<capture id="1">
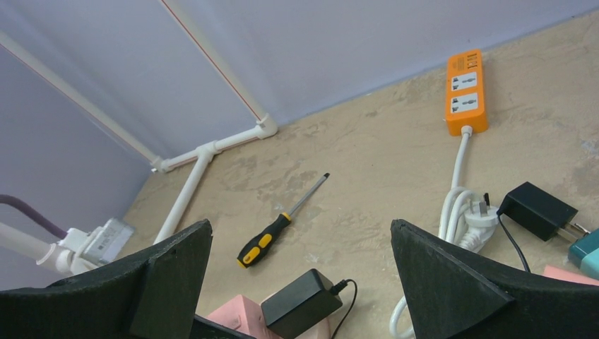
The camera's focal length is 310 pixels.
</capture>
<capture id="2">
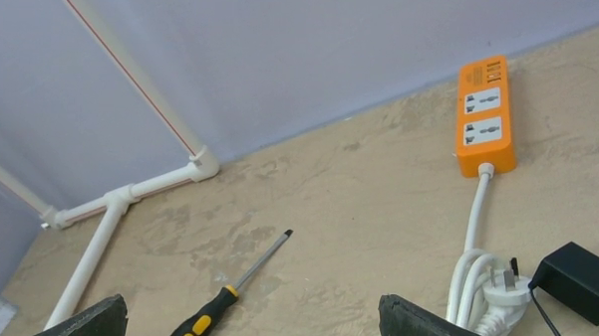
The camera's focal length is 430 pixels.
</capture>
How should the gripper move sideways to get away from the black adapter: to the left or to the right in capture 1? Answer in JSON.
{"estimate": "left"}
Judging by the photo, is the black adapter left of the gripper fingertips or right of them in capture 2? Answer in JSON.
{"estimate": "right"}
